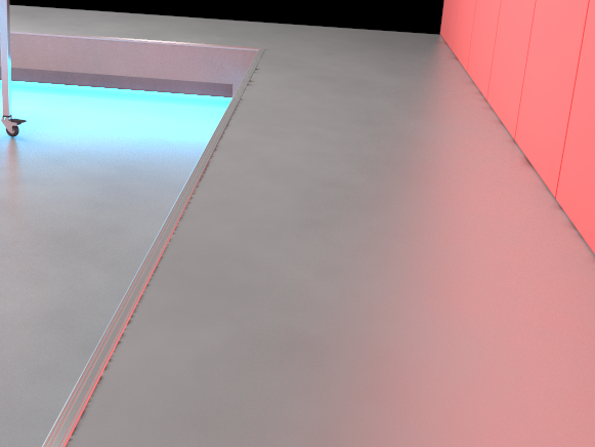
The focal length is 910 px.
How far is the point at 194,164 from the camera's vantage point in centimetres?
294

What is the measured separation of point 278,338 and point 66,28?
114 inches

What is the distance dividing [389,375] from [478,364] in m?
0.14

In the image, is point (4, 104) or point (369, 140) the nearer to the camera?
point (369, 140)

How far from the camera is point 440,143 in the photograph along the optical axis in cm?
243

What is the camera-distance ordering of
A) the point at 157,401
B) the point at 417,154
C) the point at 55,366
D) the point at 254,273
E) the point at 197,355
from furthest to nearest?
the point at 417,154 > the point at 55,366 > the point at 254,273 > the point at 197,355 > the point at 157,401

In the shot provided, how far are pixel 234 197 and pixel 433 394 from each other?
0.79 m

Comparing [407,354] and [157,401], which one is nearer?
[157,401]

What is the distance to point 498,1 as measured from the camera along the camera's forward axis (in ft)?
9.55

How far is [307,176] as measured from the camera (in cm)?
206

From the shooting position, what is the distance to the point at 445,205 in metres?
1.94

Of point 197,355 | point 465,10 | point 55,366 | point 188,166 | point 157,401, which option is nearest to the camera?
point 157,401

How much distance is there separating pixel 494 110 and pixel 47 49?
6.17 feet

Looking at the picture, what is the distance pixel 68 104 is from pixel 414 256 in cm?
231

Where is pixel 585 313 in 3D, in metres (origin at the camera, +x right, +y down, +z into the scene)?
(0.45, 0.14, 1.49)

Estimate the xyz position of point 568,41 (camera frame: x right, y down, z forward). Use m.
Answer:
(0.59, -0.40, 2.02)

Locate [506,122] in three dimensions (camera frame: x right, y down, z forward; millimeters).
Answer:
(594, -289, 2633)

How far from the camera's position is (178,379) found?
1184mm

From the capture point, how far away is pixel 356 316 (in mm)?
1406

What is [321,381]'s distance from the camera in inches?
47.7

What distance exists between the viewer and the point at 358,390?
47.3 inches

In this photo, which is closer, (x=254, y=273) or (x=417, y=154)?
(x=254, y=273)

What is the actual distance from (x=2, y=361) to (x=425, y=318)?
795 millimetres
